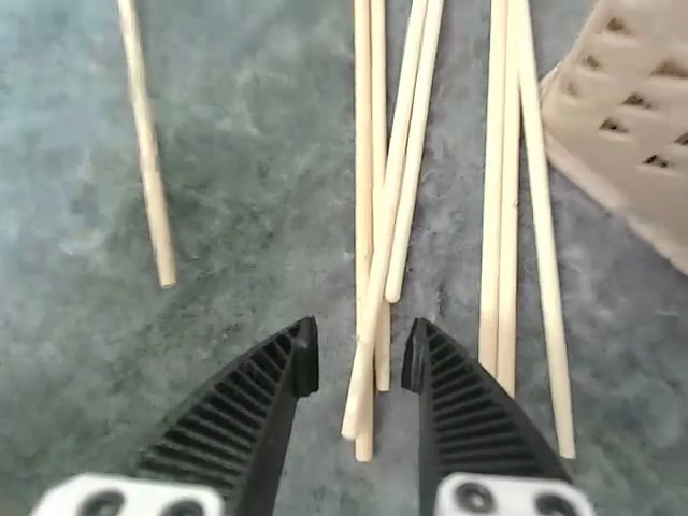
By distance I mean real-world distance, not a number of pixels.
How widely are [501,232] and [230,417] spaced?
0.378ft

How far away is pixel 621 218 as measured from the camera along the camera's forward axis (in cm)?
16.7

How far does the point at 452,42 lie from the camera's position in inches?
7.32

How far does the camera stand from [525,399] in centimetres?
16.3

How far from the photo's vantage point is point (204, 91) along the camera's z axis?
200 mm

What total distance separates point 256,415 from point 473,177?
120 mm

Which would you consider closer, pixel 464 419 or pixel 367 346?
pixel 464 419

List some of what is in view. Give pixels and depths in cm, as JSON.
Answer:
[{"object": "basket", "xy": [633, 130], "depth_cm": 13.9}]

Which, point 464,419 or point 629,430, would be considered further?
point 629,430

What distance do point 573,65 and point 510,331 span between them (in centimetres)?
8.4

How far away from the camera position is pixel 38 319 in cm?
19.7

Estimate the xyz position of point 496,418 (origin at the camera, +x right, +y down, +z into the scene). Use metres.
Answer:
(0.031, 0.032, 0.096)

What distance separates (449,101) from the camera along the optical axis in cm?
18.3

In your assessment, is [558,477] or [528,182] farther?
[528,182]

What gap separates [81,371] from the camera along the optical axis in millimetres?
191

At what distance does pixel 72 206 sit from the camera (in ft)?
0.662

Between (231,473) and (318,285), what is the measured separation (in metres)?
0.104

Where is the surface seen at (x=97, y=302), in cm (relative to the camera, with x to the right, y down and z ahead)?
(-9.6, 1.9, 19.4)
